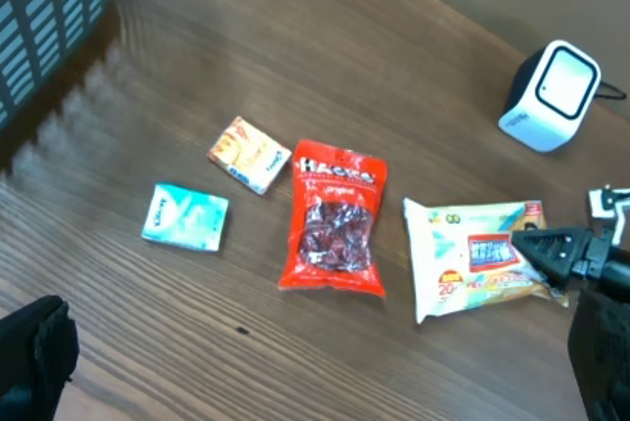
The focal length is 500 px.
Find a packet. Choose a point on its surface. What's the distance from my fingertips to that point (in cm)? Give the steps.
Where the fingertips would meet: pixel (318, 321), depth ≈ 9.5 cm
Packet: pixel (470, 268), depth ≈ 56.2 cm
Forward = object depth − fingertip depth = 56.2 − 9.5 = 46.7 cm
Right of the fingertips ≈ 16.7 cm
Down from the fingertips ≈ 10.5 cm
Total distance = √(forward² + right² + down²) = √(46.7² + 16.7² + 10.5²) = 50.7 cm
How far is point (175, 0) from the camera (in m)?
0.589
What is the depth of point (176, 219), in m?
0.479
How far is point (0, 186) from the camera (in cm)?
46.8
